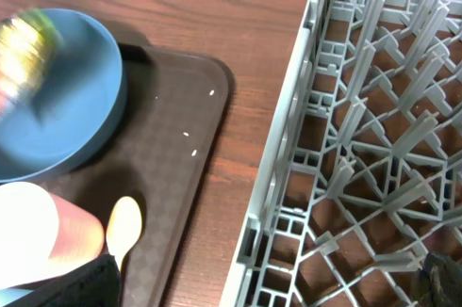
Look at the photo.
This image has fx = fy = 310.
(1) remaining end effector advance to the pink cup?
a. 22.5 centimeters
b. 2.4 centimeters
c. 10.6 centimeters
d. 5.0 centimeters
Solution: c.
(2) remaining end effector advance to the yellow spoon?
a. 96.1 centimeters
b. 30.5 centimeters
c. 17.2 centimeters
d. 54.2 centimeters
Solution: c.
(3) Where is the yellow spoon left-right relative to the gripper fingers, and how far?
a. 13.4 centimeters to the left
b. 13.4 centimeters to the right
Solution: a.
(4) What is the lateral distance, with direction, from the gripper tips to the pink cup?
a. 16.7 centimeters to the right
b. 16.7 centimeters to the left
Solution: b.
